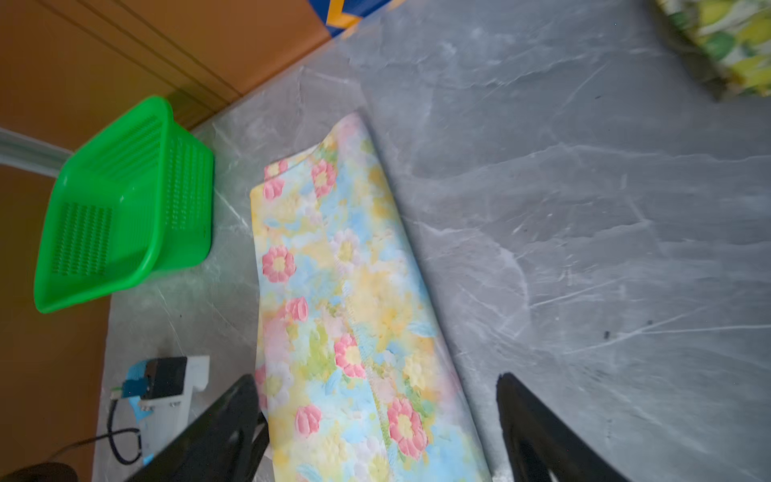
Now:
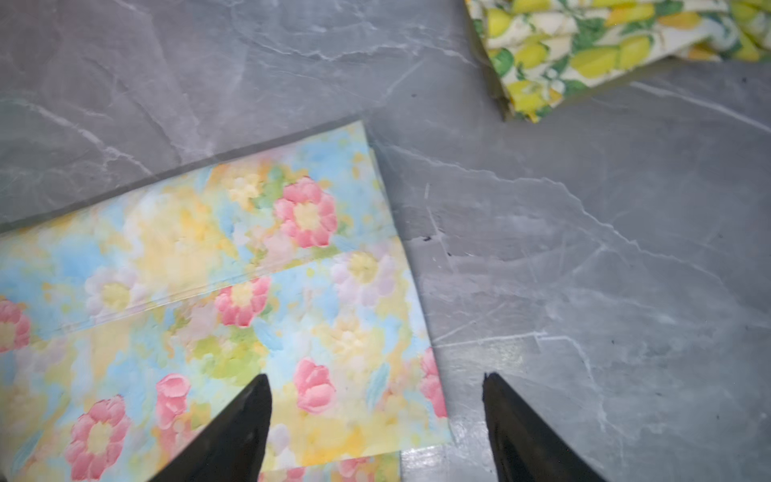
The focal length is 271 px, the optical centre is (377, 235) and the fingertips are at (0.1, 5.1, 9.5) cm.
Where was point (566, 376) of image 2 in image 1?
out of view
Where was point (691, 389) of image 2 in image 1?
out of view
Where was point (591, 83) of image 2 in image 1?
out of view
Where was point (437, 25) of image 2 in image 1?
[618, 29]
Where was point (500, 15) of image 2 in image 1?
[715, 2]
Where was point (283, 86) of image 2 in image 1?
[465, 113]
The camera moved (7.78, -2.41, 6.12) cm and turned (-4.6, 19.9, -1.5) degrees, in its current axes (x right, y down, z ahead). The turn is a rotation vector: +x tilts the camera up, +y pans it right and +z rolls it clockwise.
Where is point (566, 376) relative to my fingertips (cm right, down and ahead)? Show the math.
In image 1: out of view, so can't triangulate
Depth: about 18.9 cm
Right of the camera: about 13.3 cm
Down from the camera: about 9.2 cm
Offset = (right, down, depth) - fingertips = (13.3, 9.2, 18.9) - (0.1, 5.1, 9.5) = (13.2, 4.1, 9.4) cm
Would closing now pinch that exact spot? no
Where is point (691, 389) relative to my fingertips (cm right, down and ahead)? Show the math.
In image 1: out of view, so can't triangulate
Depth: about 18.1 cm
Right of the camera: about 21.1 cm
Down from the camera: about 9.6 cm
Offset = (right, down, depth) - fingertips = (21.1, 9.6, 18.1) - (0.1, 5.1, 9.5) = (21.0, 4.5, 8.6) cm
Would closing now pinch that exact spot? no
